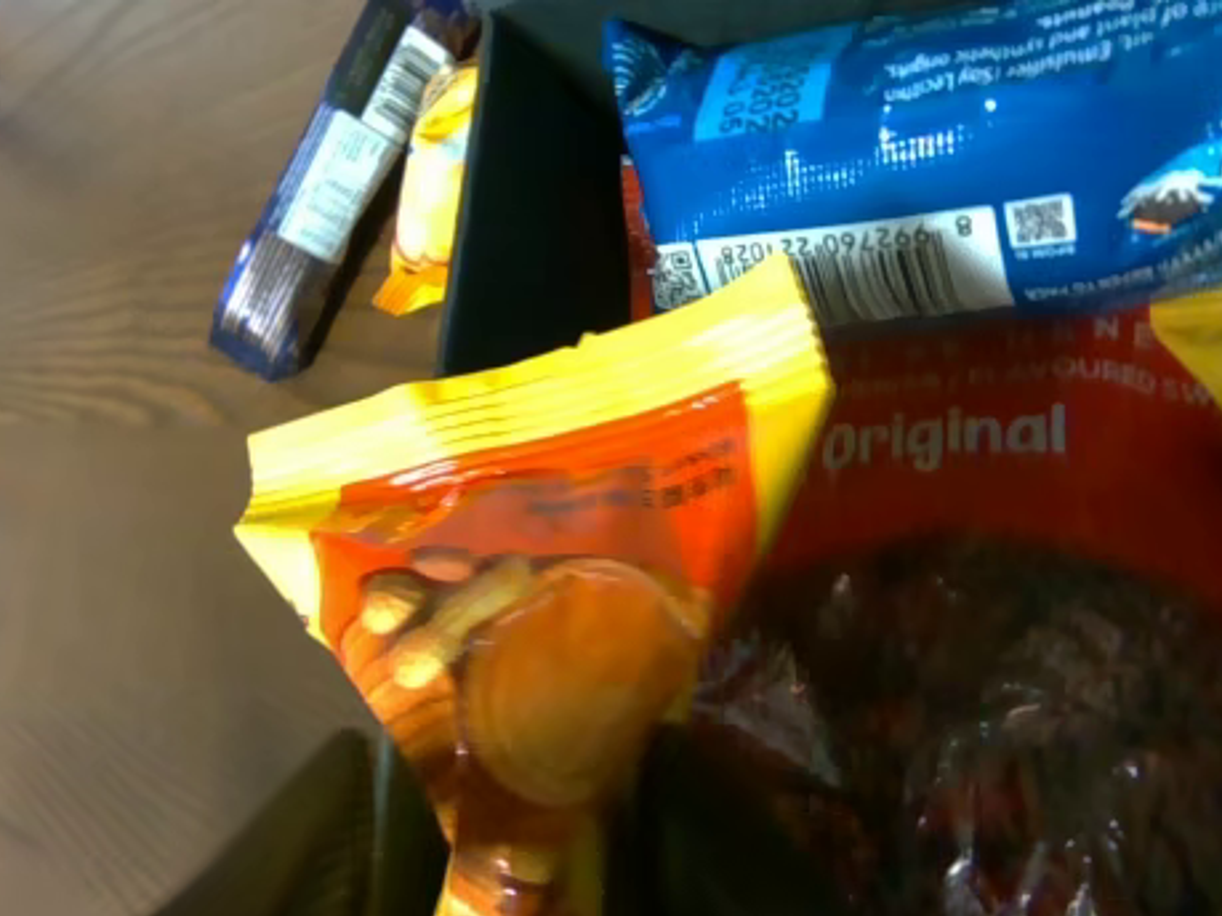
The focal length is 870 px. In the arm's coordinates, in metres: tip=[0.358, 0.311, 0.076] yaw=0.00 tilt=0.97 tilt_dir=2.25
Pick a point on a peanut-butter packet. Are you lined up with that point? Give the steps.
Peanut-butter packet: pixel (507, 528)
Spot straight below the gripper: (822, 763)
Error right in the image ≈ 0.013 m (measured in the arm's xy plane; from this camera angle, the point appears left of the landing spot)
Error up in the image ≈ 0.026 m
Image right, in the arm's axes = (cos(yaw), sin(yaw)) = (cos(0.00), sin(0.00)) = (1.000, 0.000)
Image up, in the arm's axes = (-sin(yaw), cos(yaw)) = (0.000, 1.000)
Move = error right * image right + error up * image up = 0.013 * (1.000, 0.000) + 0.026 * (0.000, 1.000) = (0.013, 0.026) m
Target = tip + move = (0.358, 0.311) + (0.013, 0.026) = (0.371, 0.337) m
Length of the move = sqrt(0.013^2 + 0.026^2) = 0.029 m
Lined up (within 0.02 m)? 0.029 >= 0.02, so no
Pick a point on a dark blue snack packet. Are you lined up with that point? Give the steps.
Dark blue snack packet: pixel (1028, 155)
Spot straight below the gripper: (822, 763)
Error right in the image ≈ 0.057 m
Error up in the image ≈ 0.063 m
Image right, in the arm's axes = (cos(yaw), sin(yaw)) = (cos(0.00), sin(0.00)) = (1.000, 0.000)
Image up, in the arm's axes = (-sin(yaw), cos(yaw)) = (0.000, 1.000)
Move = error right * image right + error up * image up = 0.057 * (1.000, 0.000) + 0.063 * (0.000, 1.000) = (0.057, 0.063) m
Target = tip + move = (0.358, 0.311) + (0.057, 0.063) = (0.415, 0.374) m
Length of the move = sqrt(0.057^2 + 0.063^2) = 0.085 m
Lined up (within 0.02 m)? 0.085 >= 0.02, so no
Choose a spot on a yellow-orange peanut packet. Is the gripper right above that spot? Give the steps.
Yellow-orange peanut packet: pixel (432, 187)
Spot straight below the gripper: (822, 763)
Error right in the image ≈ -0.070 m
Error up in the image ≈ 0.133 m
Image right, in the arm's axes = (cos(yaw), sin(yaw)) = (cos(0.00), sin(0.00)) = (1.000, 0.000)
Image up, in the arm's axes = (-sin(yaw), cos(yaw)) = (0.000, 1.000)
Move = error right * image right + error up * image up = -0.070 * (1.000, 0.000) + 0.133 * (0.000, 1.000) = (-0.070, 0.133) m
Target = tip + move = (0.358, 0.311) + (-0.070, 0.133) = (0.288, 0.444) m
Length of the move = sqrt((-0.070)^2 + 0.133^2) = 0.150 m
Lined up (within 0.02 m)? 0.150 >= 0.02, so no
